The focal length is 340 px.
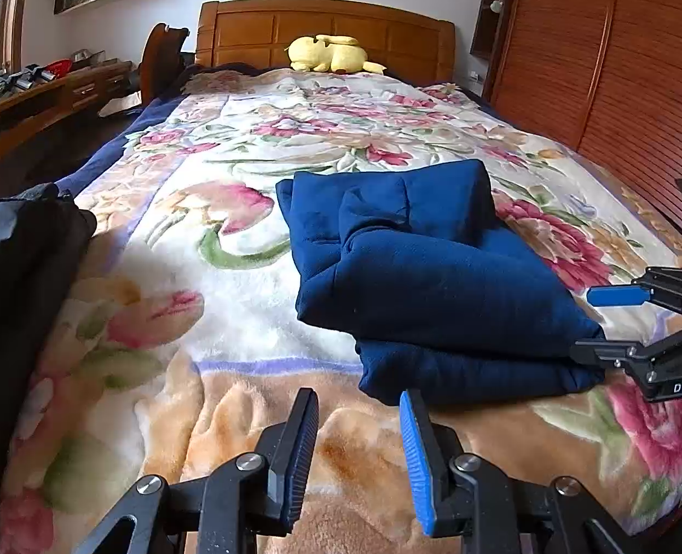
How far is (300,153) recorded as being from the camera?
0.55 meters

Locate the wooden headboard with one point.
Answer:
[324, 26]

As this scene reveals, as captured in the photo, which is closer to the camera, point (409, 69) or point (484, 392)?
point (484, 392)

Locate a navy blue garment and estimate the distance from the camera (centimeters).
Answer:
(423, 278), 16.9 centimeters

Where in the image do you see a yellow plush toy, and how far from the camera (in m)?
(333, 53), 1.325 m

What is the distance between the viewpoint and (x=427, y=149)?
25.46 inches

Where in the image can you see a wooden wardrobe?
(642, 86)

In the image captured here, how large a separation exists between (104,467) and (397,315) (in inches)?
6.97

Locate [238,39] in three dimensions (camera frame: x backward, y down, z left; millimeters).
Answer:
(-1370, -1234, 533)

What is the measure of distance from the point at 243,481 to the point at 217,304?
199mm

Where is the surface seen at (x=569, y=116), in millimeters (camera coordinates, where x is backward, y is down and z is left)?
(-991, -663, -864)

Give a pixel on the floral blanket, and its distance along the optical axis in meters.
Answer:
[237, 289], 0.266 meters

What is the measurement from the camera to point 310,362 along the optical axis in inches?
8.17

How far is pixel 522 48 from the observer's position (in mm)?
1162

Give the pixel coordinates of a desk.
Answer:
(29, 108)

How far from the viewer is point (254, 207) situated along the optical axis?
1.237ft

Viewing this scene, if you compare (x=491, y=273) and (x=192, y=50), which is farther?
(x=192, y=50)

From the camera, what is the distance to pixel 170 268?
282mm

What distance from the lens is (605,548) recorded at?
3.5 centimetres

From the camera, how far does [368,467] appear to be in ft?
0.47

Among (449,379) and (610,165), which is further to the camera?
(610,165)

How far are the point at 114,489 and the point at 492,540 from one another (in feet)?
0.54

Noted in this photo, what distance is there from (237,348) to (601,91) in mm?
1360
